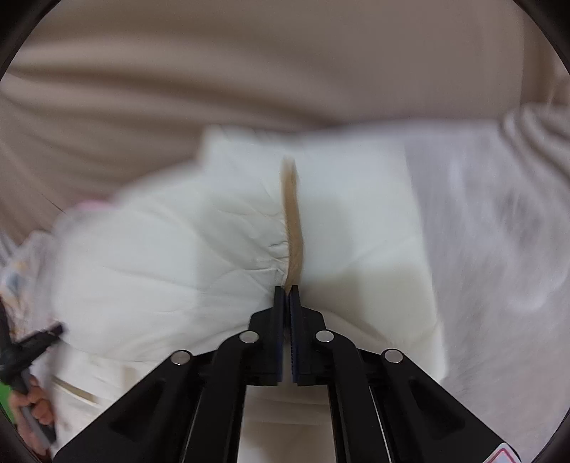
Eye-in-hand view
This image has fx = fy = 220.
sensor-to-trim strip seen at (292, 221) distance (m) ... 0.176
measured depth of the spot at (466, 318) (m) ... 0.109
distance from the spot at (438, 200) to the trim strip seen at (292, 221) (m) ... 0.135
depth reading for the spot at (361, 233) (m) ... 0.168
